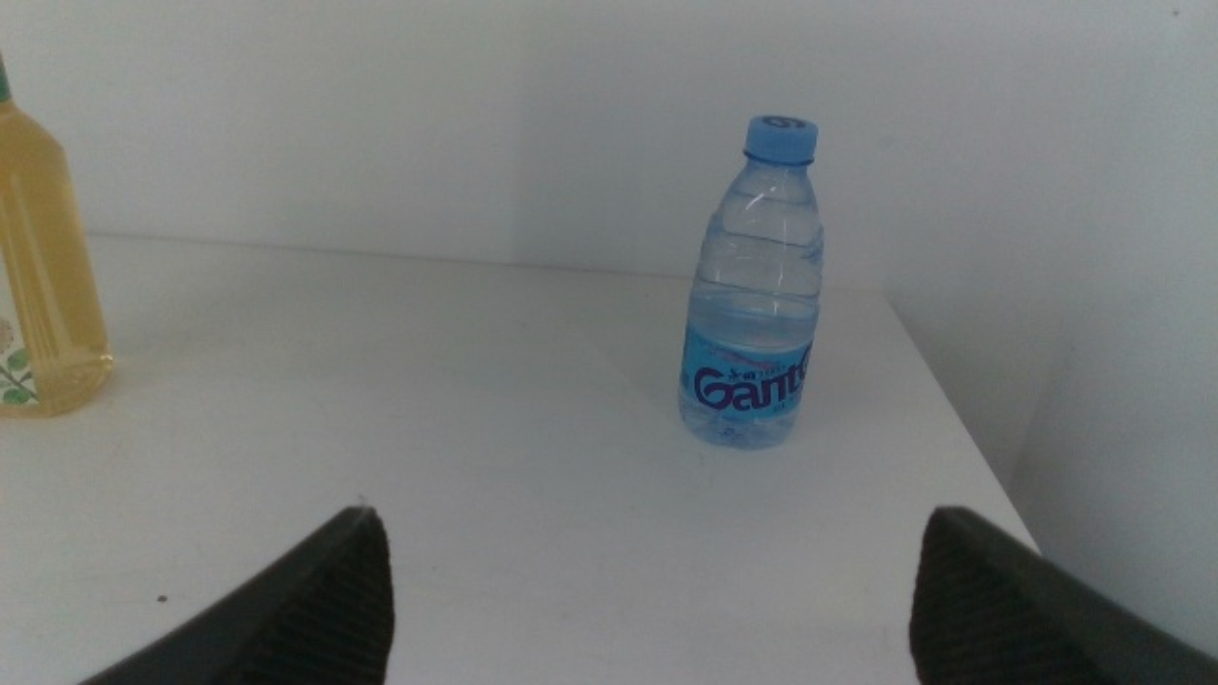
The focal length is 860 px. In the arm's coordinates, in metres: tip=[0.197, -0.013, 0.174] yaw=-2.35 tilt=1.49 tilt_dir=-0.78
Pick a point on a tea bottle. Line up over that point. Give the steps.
Tea bottle: at (39, 267)
Spot straight below the gripper: below the picture
Offset right in the picture ≈ -0.262 m
Offset up in the picture ≈ 0.274 m
Picture right, in the arm's axes = (cos(yaw), sin(yaw)) = (cos(-2.35), sin(-2.35)) = (-0.703, -0.711)
Picture up, in the arm's axes = (-sin(yaw), cos(yaw)) = (0.711, -0.703)
Move = offset right × picture right + offset up × picture up = -0.262 × (-0.703, -0.711) + 0.274 × (0.711, -0.703) = (0.379, -0.006) m
New position = tip + move = (0.197, -0.013) + (0.379, -0.006) = (0.576, -0.019) m
Distance to move = √(0.379² + (-0.006)²) = 0.379 m
Lined up before the move (within 0.02 m)? 0.379 ≥ 0.02, so no
